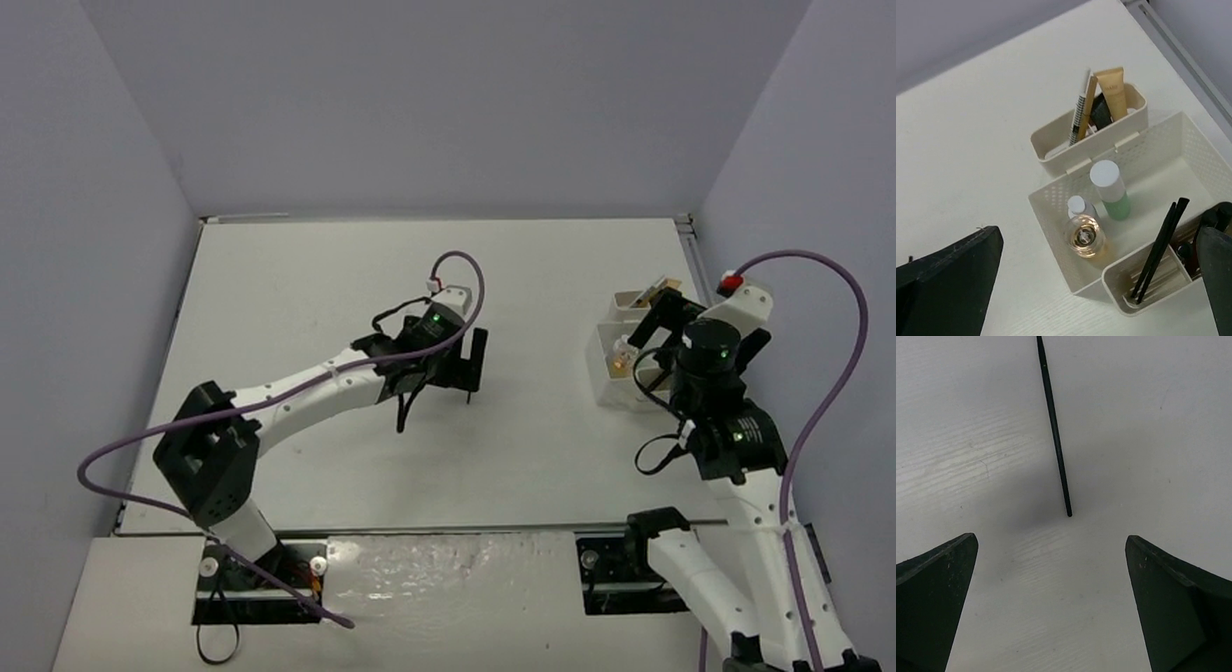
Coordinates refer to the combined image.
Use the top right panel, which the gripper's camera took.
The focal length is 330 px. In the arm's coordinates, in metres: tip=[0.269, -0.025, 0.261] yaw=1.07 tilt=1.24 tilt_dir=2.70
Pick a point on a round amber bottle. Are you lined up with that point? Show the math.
Round amber bottle: pixel (1085, 237)
Where the gripper would land if lowered straight down: (1131, 280)
Offset right in the picture ≈ -0.040 m
Offset up in the picture ≈ 0.037 m
Picture right, in the arm's axes = (cos(yaw), sin(yaw)) = (cos(1.07), sin(1.07)) = (0.480, 0.877)
Picture up, in the arm's axes = (-sin(yaw), cos(yaw)) = (-0.877, 0.480)
Move = offset right · picture right + offset up · picture up = -0.040 · (0.480, 0.877) + 0.037 · (-0.877, 0.480) = (-0.052, -0.017) m
New position = tip + move = (0.269, -0.025) + (-0.052, -0.017) = (0.217, -0.042) m
Distance to move = √((-0.052)² + (-0.017)²) = 0.055 m
Lined up (within 0.02 m)? 0.055 ≥ 0.02, so no
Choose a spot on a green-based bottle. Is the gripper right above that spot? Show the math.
Green-based bottle: pixel (1113, 189)
Where the gripper would land if lowered straight down: (1131, 280)
Offset right in the picture ≈ -0.012 m
Offset up in the picture ≈ 0.086 m
Picture right, in the arm's axes = (cos(yaw), sin(yaw)) = (cos(1.07), sin(1.07)) = (0.480, 0.877)
Picture up, in the arm's axes = (-sin(yaw), cos(yaw)) = (-0.877, 0.480)
Move = offset right · picture right + offset up · picture up = -0.012 · (0.480, 0.877) + 0.086 · (-0.877, 0.480) = (-0.081, 0.031) m
New position = tip + move = (0.269, -0.025) + (-0.081, 0.031) = (0.188, 0.006) m
Distance to move = √((-0.081)² + 0.031²) = 0.087 m
Lined up (within 0.02 m)? 0.087 ≥ 0.02, so no
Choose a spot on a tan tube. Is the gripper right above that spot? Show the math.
Tan tube: pixel (1113, 92)
Where the gripper would land if lowered straight down: (1131, 280)
Offset right in the picture ≈ -0.006 m
Offset up in the picture ≈ 0.177 m
Picture right, in the arm's axes = (cos(yaw), sin(yaw)) = (cos(1.07), sin(1.07)) = (0.480, 0.877)
Picture up, in the arm's axes = (-sin(yaw), cos(yaw)) = (-0.877, 0.480)
Move = offset right · picture right + offset up · picture up = -0.006 · (0.480, 0.877) + 0.177 · (-0.877, 0.480) = (-0.158, 0.080) m
New position = tip + move = (0.269, -0.025) + (-0.158, 0.080) = (0.111, 0.055) m
Distance to move = √((-0.158)² + 0.080²) = 0.177 m
Lined up (within 0.02 m)? 0.177 ≥ 0.02, so no
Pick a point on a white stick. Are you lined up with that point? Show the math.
White stick: pixel (1080, 105)
Where the gripper would land if lowered straight down: (1131, 280)
Offset right in the picture ≈ -0.039 m
Offset up in the picture ≈ 0.163 m
Picture right, in the arm's axes = (cos(yaw), sin(yaw)) = (cos(1.07), sin(1.07)) = (0.480, 0.877)
Picture up, in the arm's axes = (-sin(yaw), cos(yaw)) = (-0.877, 0.480)
Move = offset right · picture right + offset up · picture up = -0.039 · (0.480, 0.877) + 0.163 · (-0.877, 0.480) = (-0.162, 0.044) m
New position = tip + move = (0.269, -0.025) + (-0.162, 0.044) = (0.107, 0.019) m
Distance to move = √((-0.162)² + 0.044²) = 0.168 m
Lined up (within 0.02 m)? 0.168 ≥ 0.02, so no
